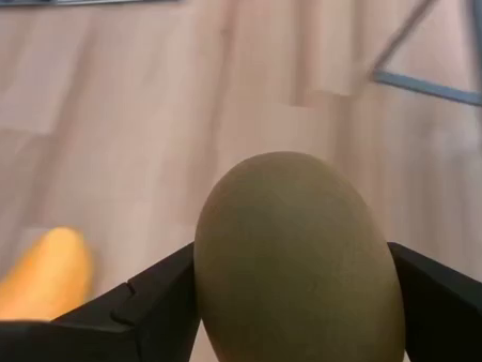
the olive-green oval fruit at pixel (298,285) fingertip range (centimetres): 2.9
